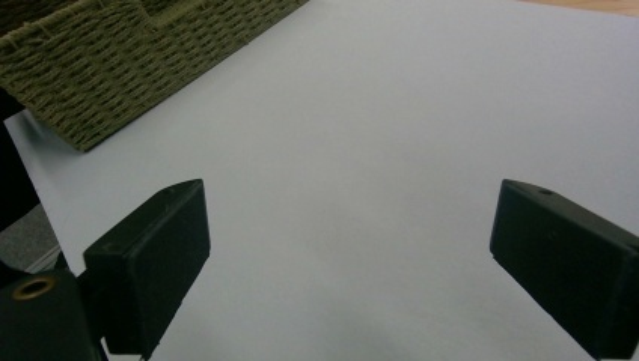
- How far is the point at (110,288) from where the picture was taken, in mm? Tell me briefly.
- Seen from the camera, the point at (110,288) lies at a depth of 62 millimeters.
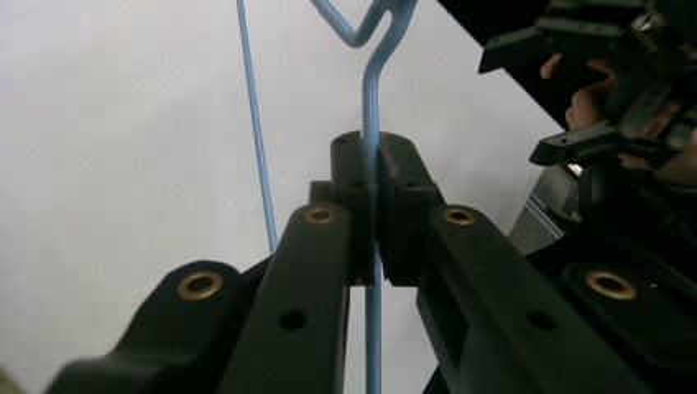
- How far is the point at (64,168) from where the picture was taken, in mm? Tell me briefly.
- Seen from the camera, the point at (64,168) lies at a depth of 243 millimeters.
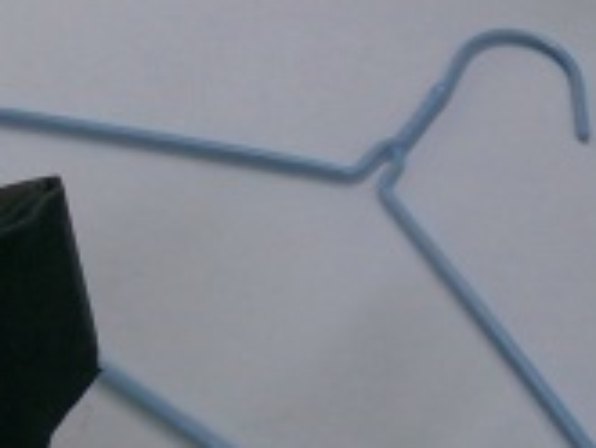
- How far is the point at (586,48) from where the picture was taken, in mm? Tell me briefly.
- Seen from the camera, the point at (586,48) lies at a depth of 303 millimeters.
